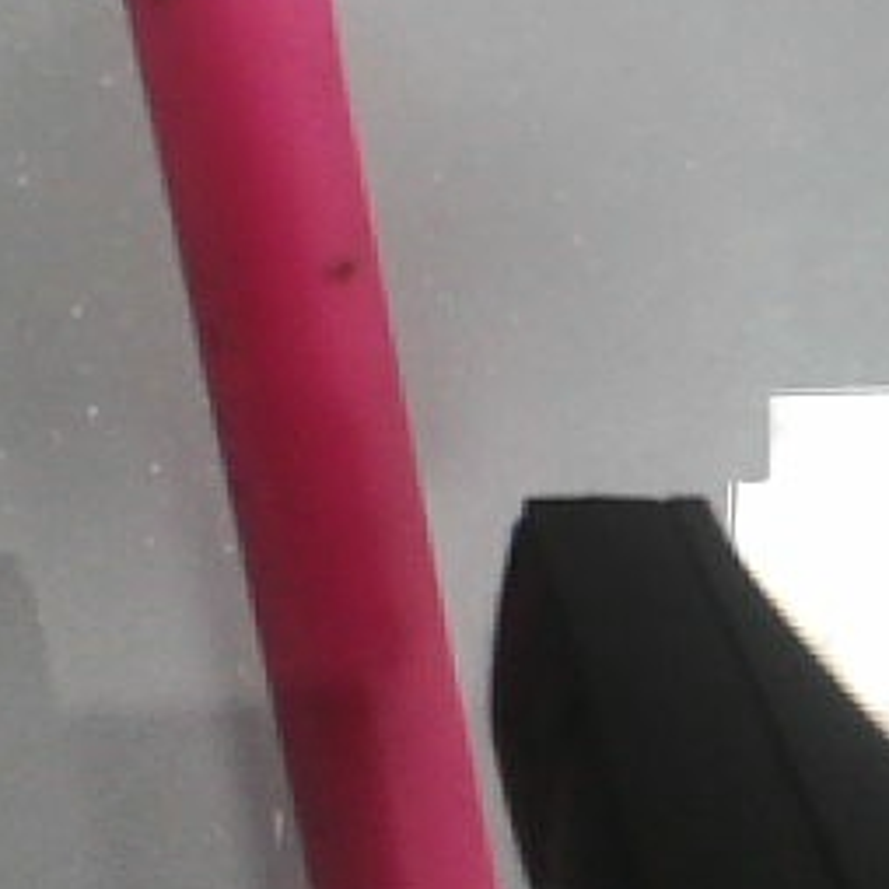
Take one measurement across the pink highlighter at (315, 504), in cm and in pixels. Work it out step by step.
Actual span ≈ 1.5 cm
Opposite edges: (238, 521), (419, 483)
Span in the image = sqrt((419 - 238)^2 + (521 - 483)^2) = 185 px
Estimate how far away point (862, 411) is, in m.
0.15
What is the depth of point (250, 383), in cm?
13.2
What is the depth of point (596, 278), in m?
0.14
